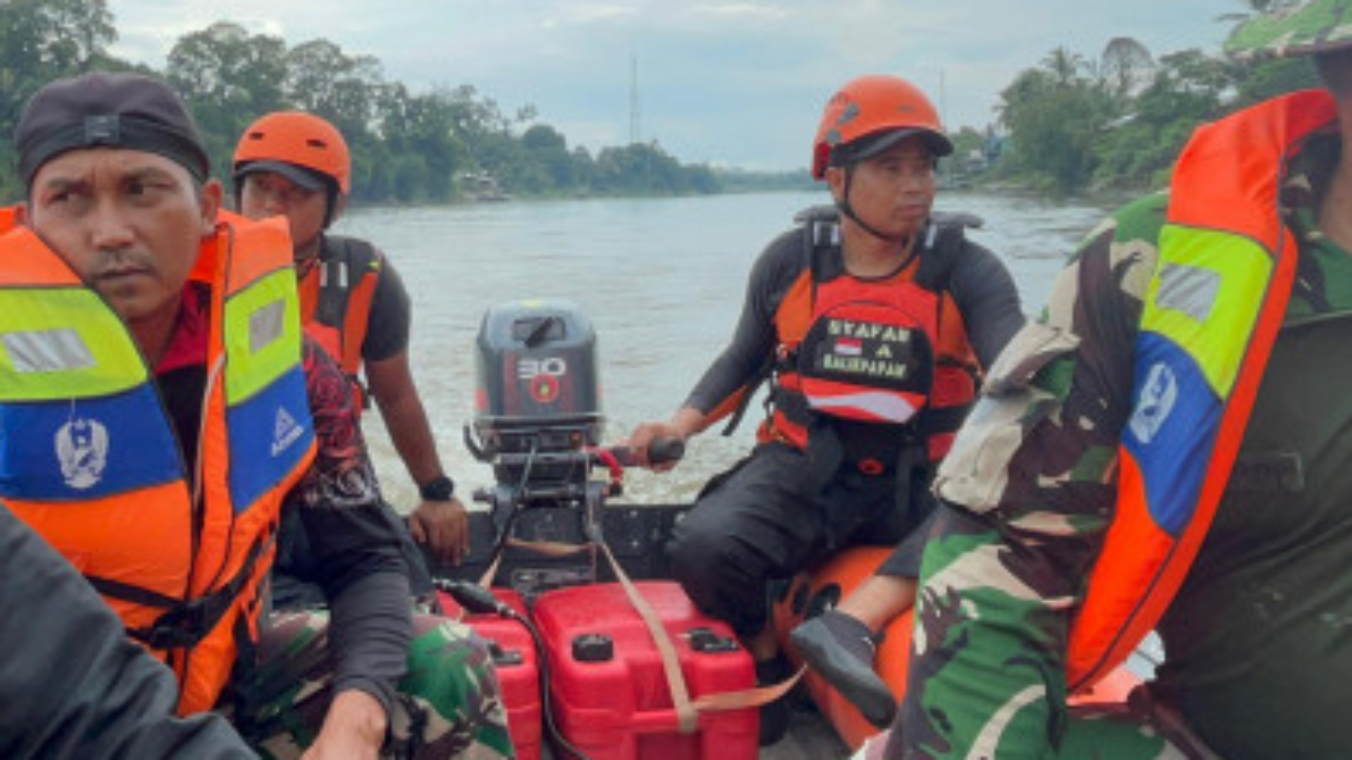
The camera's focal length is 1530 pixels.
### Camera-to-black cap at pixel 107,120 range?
approx. 1.52 m

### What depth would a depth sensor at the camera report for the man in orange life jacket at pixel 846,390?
approx. 2.42 m

